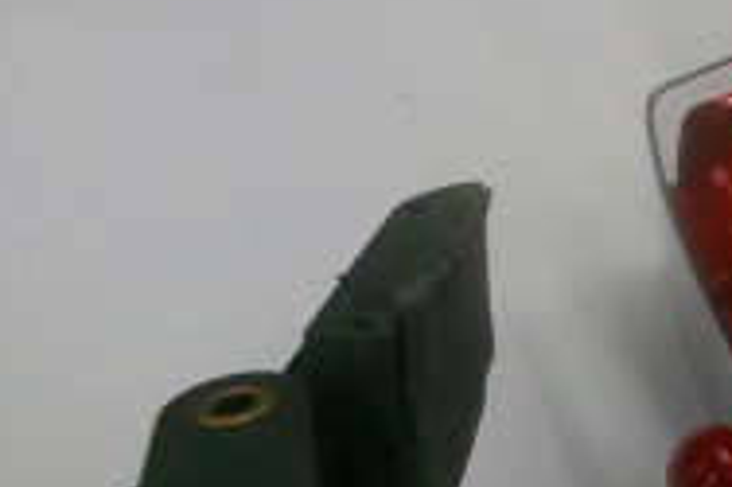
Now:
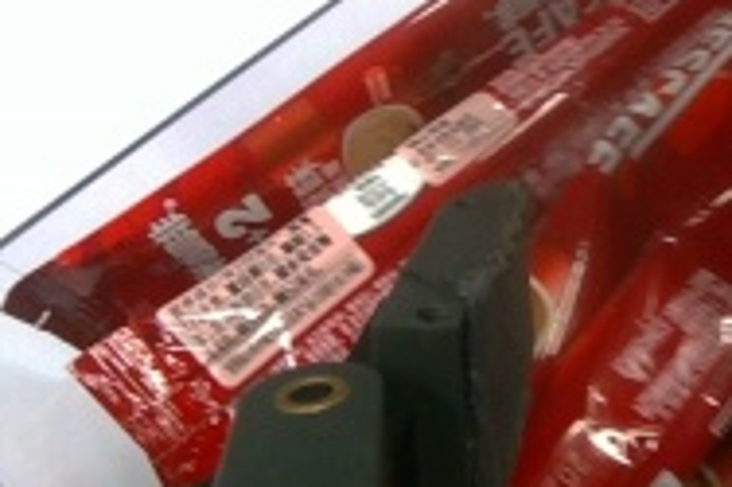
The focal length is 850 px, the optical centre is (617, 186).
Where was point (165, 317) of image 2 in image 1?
out of view
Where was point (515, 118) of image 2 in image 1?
out of view
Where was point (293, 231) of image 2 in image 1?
out of view
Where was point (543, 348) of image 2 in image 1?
out of view
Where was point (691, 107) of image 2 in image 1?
out of view
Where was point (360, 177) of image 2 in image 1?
out of view
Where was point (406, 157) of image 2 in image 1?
out of view
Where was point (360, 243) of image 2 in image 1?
out of view
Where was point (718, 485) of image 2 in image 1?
out of view
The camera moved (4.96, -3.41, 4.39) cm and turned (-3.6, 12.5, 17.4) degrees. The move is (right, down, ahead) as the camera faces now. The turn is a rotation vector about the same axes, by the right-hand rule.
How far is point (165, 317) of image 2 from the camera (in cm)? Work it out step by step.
In image 1: out of view, so can't triangulate
Estimated depth ~ 11.0 cm
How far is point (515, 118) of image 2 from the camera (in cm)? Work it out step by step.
In image 1: out of view, so can't triangulate
Estimated depth ~ 12.6 cm
